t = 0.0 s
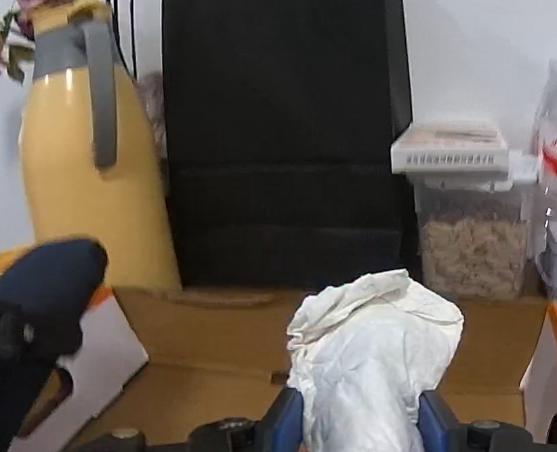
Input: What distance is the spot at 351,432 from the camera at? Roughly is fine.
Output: 0.11 metres
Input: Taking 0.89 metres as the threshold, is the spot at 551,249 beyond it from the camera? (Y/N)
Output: N
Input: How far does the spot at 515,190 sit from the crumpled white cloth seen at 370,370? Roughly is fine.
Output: 0.33 metres
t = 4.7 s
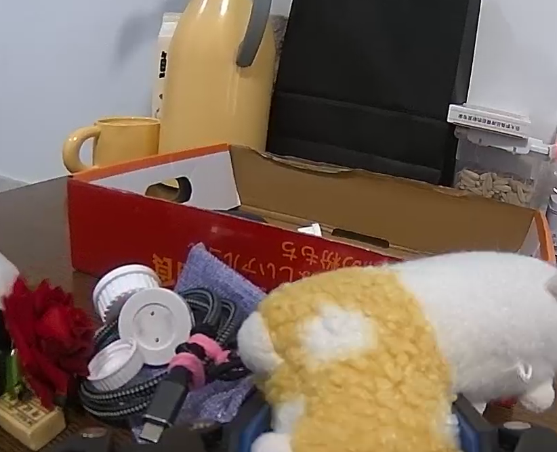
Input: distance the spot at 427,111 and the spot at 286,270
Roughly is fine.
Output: 0.40 metres
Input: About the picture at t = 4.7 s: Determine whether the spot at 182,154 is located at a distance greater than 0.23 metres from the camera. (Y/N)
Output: Y
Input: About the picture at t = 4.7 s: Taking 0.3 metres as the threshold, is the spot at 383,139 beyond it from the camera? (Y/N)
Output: Y
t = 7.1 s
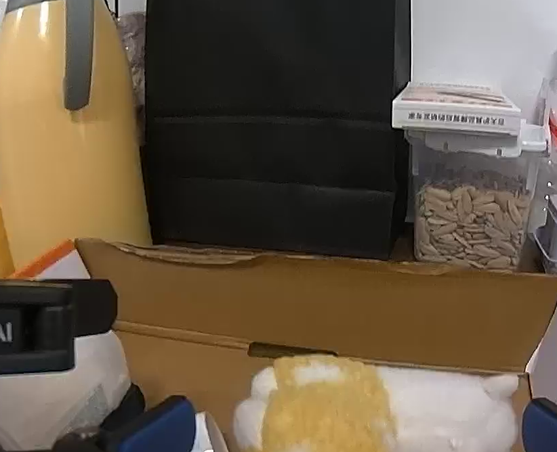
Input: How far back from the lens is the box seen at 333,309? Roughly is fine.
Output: 0.30 metres
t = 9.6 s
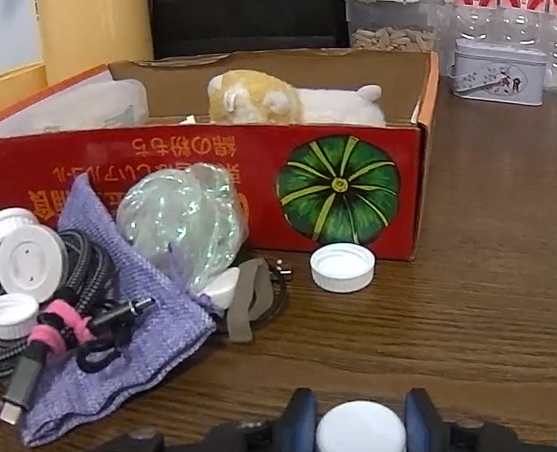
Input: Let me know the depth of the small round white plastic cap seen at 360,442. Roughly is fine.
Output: 0.11 metres
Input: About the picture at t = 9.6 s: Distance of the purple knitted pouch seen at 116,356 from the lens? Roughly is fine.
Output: 0.18 metres
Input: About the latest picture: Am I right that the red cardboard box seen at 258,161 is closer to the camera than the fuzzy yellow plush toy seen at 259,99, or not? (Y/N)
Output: Y
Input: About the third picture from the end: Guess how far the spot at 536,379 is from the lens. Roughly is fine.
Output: 0.13 metres
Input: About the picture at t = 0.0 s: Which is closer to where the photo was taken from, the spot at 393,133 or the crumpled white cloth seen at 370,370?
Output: the crumpled white cloth seen at 370,370
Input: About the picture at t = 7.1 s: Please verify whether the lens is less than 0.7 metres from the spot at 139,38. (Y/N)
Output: Y
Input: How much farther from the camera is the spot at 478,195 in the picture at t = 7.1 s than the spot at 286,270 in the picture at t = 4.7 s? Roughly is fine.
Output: 0.11 metres
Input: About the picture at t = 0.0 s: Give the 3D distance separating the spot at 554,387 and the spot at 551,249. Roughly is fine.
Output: 0.22 metres
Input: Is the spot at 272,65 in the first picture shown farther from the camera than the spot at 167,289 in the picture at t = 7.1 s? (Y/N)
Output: Y
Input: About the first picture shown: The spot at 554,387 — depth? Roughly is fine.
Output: 0.22 metres
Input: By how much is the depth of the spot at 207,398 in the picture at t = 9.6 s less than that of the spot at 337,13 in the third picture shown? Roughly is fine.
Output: 0.22 metres
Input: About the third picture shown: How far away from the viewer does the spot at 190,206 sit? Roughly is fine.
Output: 0.51 metres
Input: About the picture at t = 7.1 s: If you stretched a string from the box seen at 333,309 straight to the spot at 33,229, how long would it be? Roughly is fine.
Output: 0.27 metres
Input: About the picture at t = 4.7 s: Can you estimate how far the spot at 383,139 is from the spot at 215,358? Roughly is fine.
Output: 0.49 metres
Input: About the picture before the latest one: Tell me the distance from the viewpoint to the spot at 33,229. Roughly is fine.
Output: 0.40 metres
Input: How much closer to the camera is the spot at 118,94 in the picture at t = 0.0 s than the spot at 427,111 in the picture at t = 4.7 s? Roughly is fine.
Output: 0.17 metres
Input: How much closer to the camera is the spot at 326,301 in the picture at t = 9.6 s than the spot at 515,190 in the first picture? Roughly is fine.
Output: 0.17 metres
